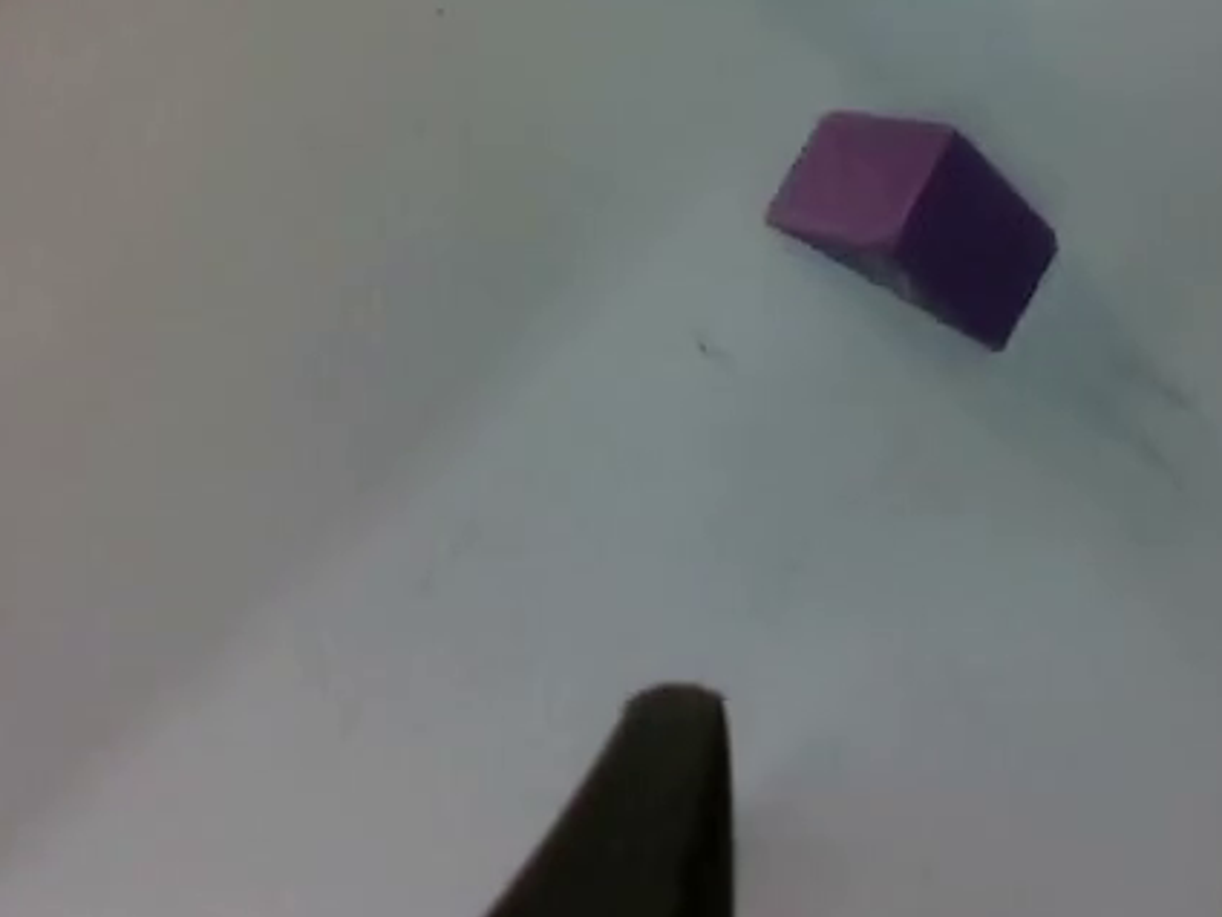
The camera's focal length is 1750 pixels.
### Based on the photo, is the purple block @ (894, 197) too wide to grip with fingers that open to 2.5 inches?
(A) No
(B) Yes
A

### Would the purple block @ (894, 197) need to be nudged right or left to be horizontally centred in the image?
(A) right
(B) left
B

